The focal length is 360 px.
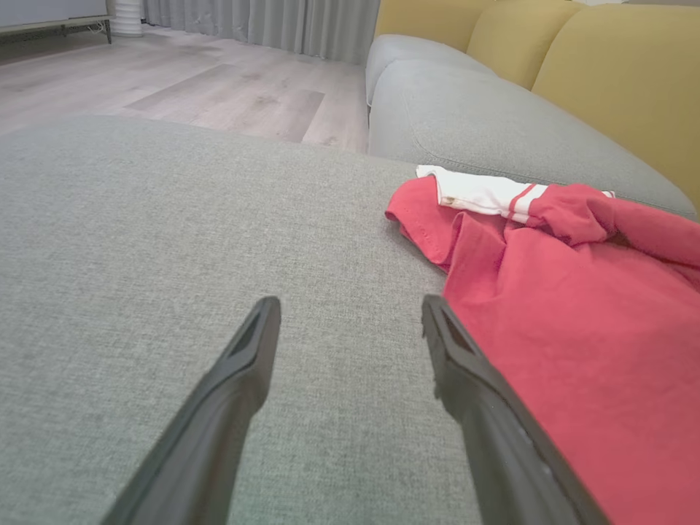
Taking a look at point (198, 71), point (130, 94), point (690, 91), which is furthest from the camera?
point (198, 71)

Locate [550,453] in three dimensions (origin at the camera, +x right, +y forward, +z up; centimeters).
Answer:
(3.4, 5.9, -3.3)

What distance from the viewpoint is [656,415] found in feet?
0.488

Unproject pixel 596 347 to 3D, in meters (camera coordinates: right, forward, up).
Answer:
(0.115, 0.163, -0.040)

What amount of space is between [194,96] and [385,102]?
108.5 centimetres

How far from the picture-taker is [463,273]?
20.2cm

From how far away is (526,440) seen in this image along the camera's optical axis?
6.2cm

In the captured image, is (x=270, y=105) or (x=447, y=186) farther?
(x=270, y=105)

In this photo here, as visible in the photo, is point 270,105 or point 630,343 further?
point 270,105

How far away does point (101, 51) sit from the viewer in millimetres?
2099

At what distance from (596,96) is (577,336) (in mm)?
1176

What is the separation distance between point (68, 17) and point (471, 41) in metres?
2.369

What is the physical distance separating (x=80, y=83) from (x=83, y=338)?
1973 millimetres

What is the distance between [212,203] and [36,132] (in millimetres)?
223

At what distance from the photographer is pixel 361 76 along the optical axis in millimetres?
2835

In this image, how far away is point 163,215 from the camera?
22.2 centimetres

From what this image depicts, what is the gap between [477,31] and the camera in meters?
2.267

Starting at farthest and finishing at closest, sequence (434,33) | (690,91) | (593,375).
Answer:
(434,33) > (690,91) > (593,375)

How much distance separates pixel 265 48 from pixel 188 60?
3.693 ft

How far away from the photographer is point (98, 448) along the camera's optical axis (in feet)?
0.385

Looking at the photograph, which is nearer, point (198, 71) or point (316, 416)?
point (316, 416)

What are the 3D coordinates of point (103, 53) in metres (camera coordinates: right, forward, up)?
(-1.428, 2.051, 1.212)

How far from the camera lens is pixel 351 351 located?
0.163m
